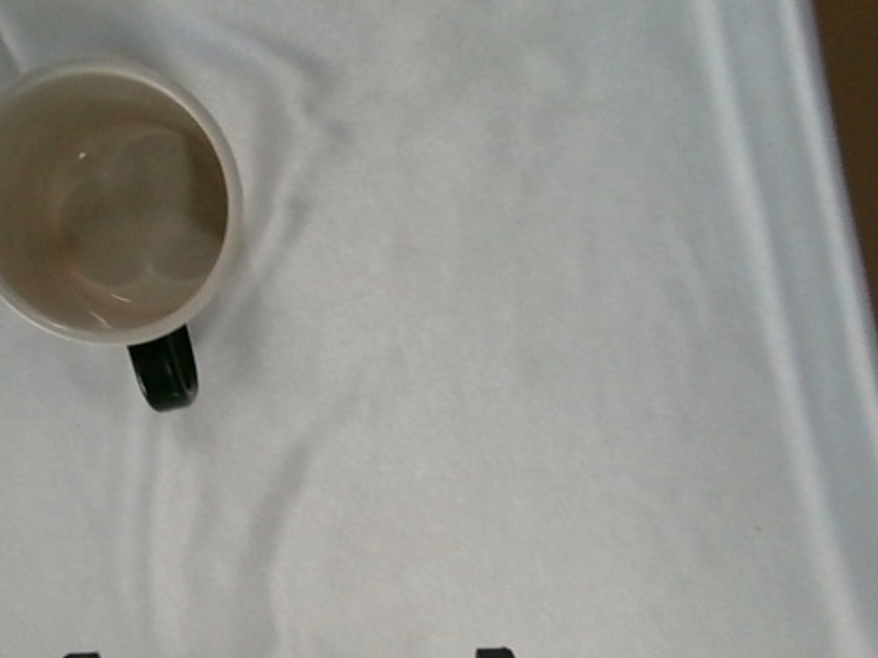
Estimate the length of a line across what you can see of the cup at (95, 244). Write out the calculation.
Actual span ≈ 9.2 cm
Opposite edges: (39, 325), (197, 101)
Apparent span = sqrt((197 - 39)^2 + (325 - 101)^2) = 274 px
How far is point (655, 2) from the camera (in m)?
0.326
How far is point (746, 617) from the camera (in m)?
0.389
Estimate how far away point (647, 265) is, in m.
0.349
